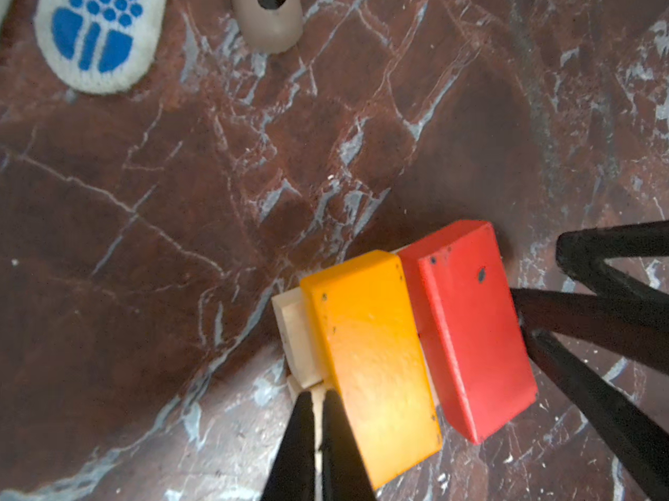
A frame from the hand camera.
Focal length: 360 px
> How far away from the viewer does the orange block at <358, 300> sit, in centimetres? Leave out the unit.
10
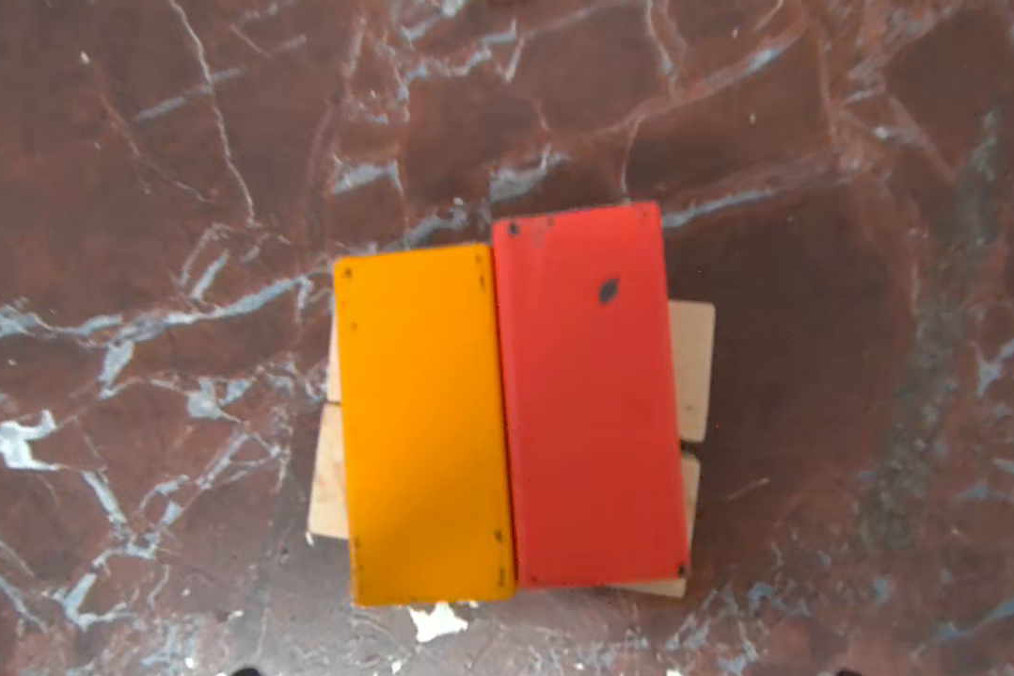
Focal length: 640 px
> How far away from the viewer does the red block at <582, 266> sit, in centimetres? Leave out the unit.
11
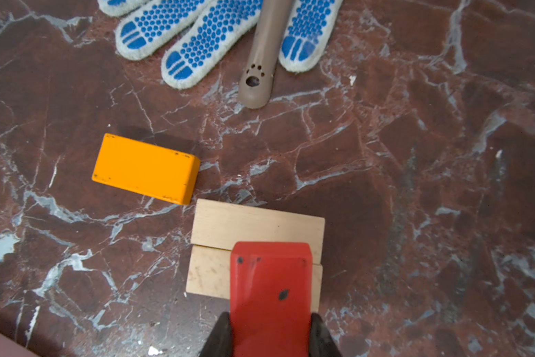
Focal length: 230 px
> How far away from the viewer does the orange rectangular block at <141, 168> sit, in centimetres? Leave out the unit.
14
